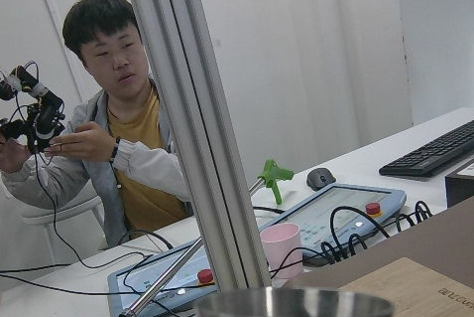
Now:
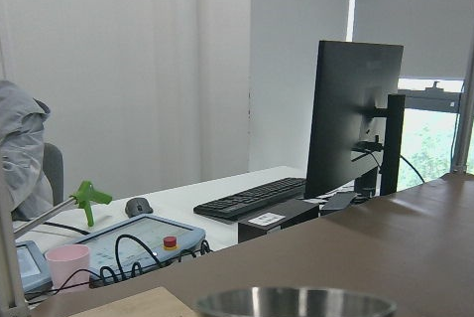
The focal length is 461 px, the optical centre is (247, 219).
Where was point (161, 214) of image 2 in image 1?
[346, 181]
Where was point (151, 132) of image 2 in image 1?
[300, 102]
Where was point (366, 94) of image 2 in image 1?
out of view
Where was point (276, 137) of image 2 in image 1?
[439, 79]
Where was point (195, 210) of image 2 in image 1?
[382, 171]
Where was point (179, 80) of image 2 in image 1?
[323, 41]
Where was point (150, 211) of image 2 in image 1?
[333, 180]
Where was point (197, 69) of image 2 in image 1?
[340, 24]
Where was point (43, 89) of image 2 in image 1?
hidden
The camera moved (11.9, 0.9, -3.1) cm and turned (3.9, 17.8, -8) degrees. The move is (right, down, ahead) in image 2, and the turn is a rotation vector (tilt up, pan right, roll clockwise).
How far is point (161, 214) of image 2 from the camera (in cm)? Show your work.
Match in image 1: (346, 181)
Lens distortion: small
With the camera's turn undone = (346, 181) rotated by (-3.9, -17.8, 8) degrees = (204, 217)
Disparity in x = 204 - 161 = 43 px
Pixels from centre = 204 - 247 = -43 px
Depth = (focal length * move right - pixels from centre * move ahead) / disparity = (461 * 11.9 - (-43) * (-3.1)) / 43 = (5485.9 - 133.3) / 43 = 5352.6 / 43 = 124.5 cm
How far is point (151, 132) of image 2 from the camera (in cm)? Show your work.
Match in image 1: (300, 102)
Lens distortion: small
With the camera's turn undone = (300, 102) rotated by (-3.9, -17.8, 8) degrees = (170, 133)
Disparity in x = 170 - 151 = 19 px
Pixels from centre = 170 - 247 = -77 px
Depth = (focal length * move right - pixels from centre * move ahead) / disparity = (461 * 11.9 - (-77) * (-3.1)) / 19 = (5485.9 - 238.7) / 19 = 5247.2 / 19 = 276.2 cm
